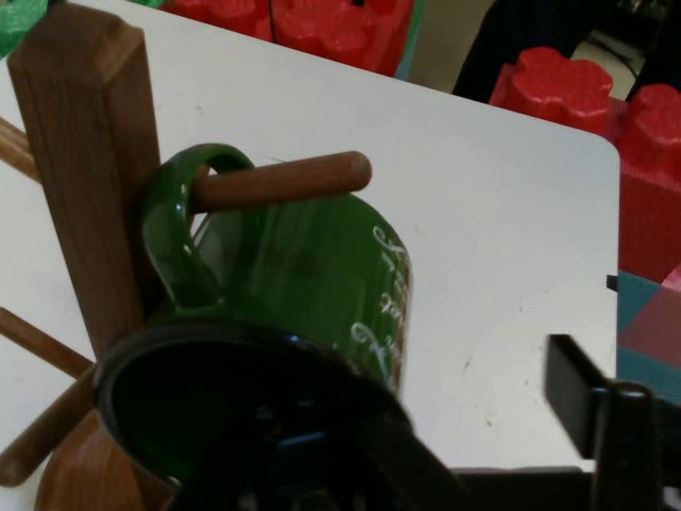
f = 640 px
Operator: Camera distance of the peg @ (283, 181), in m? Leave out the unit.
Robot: 0.15
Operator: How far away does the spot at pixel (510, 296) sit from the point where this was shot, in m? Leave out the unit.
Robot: 0.52
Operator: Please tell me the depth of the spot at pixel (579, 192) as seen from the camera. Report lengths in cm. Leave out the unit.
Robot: 60
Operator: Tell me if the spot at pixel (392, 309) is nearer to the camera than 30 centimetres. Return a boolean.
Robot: true
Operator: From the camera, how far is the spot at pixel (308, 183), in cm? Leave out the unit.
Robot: 15
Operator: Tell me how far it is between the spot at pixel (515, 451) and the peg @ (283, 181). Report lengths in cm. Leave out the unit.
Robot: 34
